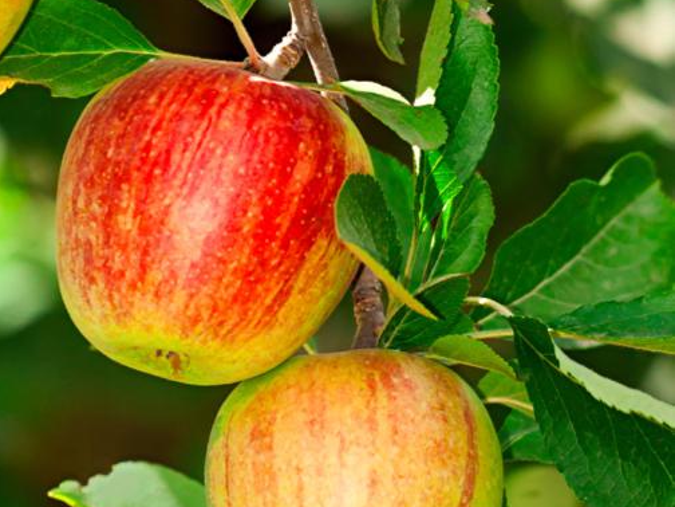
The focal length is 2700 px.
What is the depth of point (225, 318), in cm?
59.5
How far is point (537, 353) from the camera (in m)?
0.581
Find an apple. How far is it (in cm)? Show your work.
Position in the image: (202, 220)
Endpoints: (157, 372), (248, 74)
Size in pixels = sqrt((248 - 157)**2 + (372 - 74)**2) = 312 px
Real size ~ 6.9 cm
Depth = focal length * real size / size in pixels = 2700 * 6.9 / 312 = 59.7 cm
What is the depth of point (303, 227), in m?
0.601
